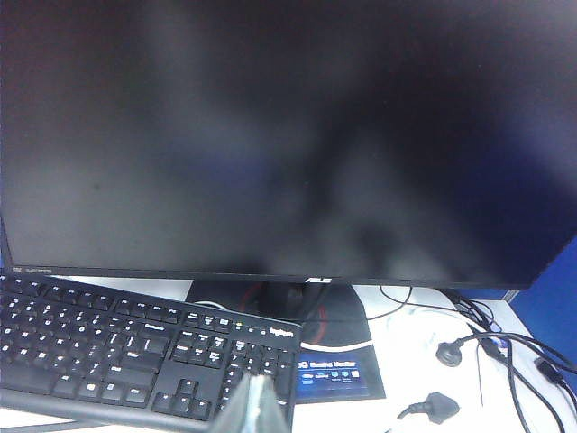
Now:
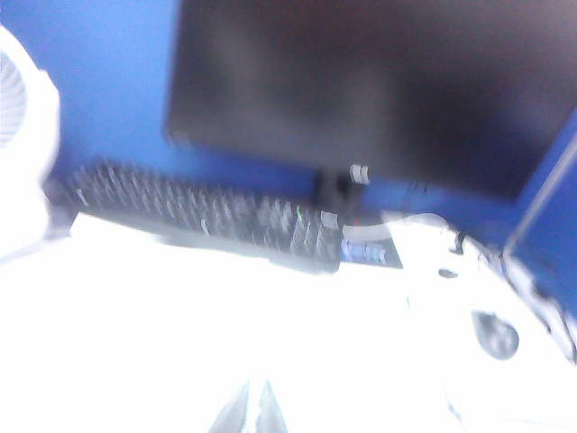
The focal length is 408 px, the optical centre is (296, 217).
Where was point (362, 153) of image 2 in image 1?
[321, 267]
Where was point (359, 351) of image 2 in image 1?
out of view
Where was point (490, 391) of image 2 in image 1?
out of view
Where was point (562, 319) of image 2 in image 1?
out of view
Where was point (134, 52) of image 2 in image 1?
out of view
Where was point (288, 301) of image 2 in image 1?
out of view
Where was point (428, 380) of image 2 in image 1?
out of view
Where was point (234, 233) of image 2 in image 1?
[138, 398]
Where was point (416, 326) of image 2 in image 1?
out of view
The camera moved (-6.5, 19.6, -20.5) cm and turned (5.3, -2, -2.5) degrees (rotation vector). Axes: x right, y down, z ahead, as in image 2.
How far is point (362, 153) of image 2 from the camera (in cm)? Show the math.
In image 1: (321, 267)
Lens distortion: small
With the camera's turn undone = (321, 267) rotated by (-5.3, 2, 2.5) degrees = (333, 307)
Parallax in y = 307 - 153 = 154 px
Pixels from centre = 307 - 217 = 90 px
Depth = (focal length * move down - pixels from centre * move ahead) / parallax = (408 * 19.6 - 90 * (-20.5)) / 154 = (7996.8 - (-1845)) / 154 = 9841.8 / 154 = 63.9 cm
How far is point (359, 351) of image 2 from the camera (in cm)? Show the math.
In image 1: out of view, so can't triangulate
Estimated depth ~ 52.9 cm
